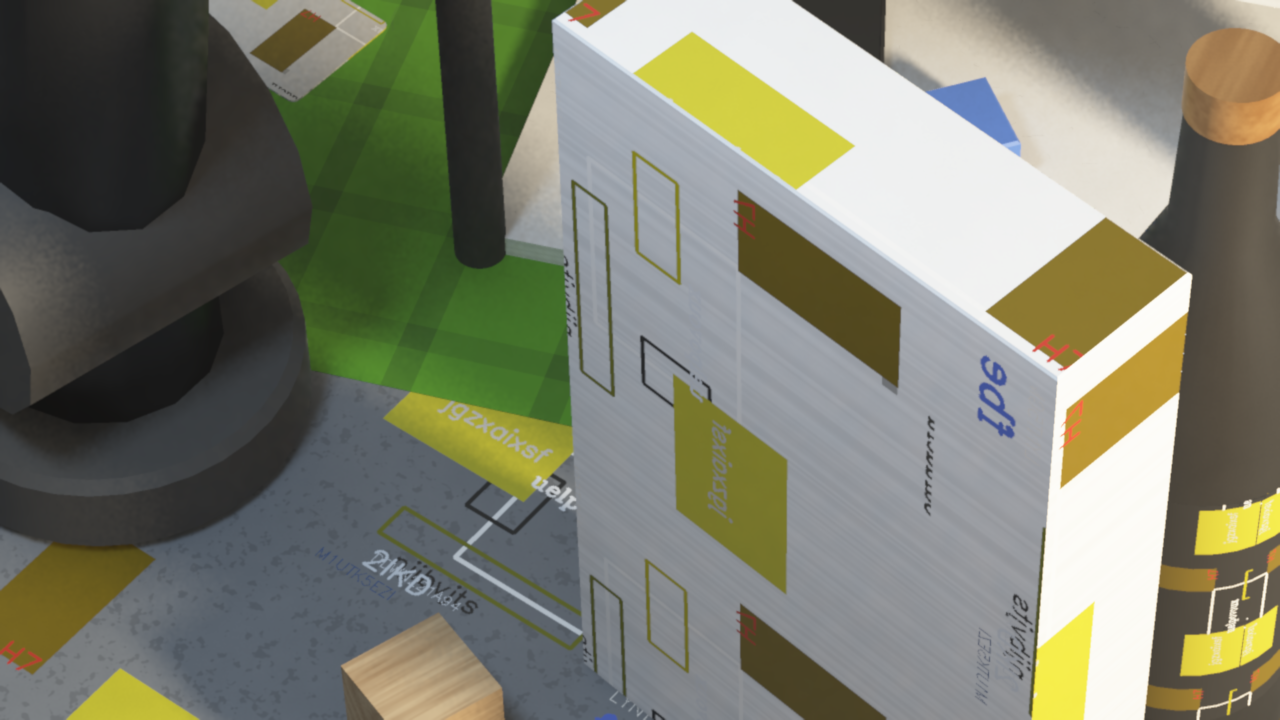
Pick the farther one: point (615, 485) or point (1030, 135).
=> My answer is point (1030, 135).
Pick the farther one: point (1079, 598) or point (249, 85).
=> My answer is point (249, 85).
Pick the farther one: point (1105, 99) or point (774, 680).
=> My answer is point (1105, 99).
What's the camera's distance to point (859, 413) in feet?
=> About 4.2 feet from the camera.
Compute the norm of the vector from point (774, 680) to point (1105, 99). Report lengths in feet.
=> Straight line: 1.1 feet.
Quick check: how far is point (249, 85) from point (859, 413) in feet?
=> My estimate is 1.0 feet.
